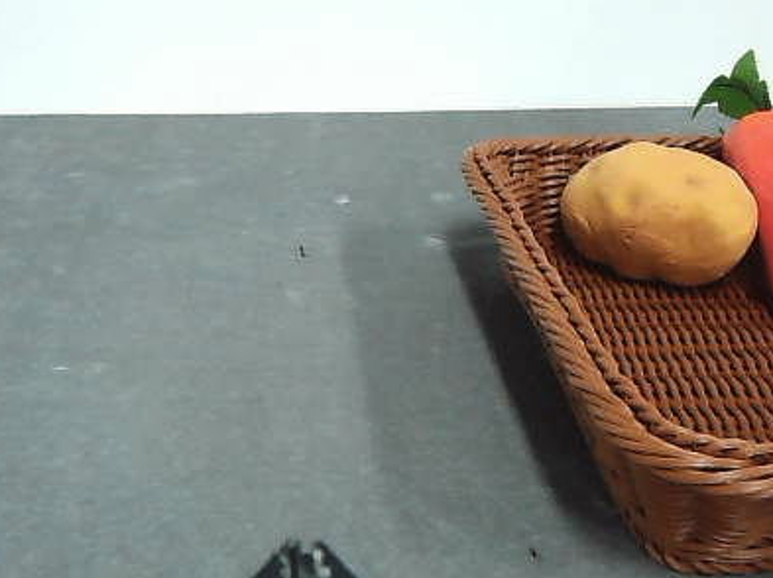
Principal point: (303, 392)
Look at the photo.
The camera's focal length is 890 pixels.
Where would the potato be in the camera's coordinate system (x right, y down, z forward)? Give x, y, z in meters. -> 0.158, -0.081, 0.406
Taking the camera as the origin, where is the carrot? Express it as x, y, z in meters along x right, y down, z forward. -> 0.227, -0.121, 0.439
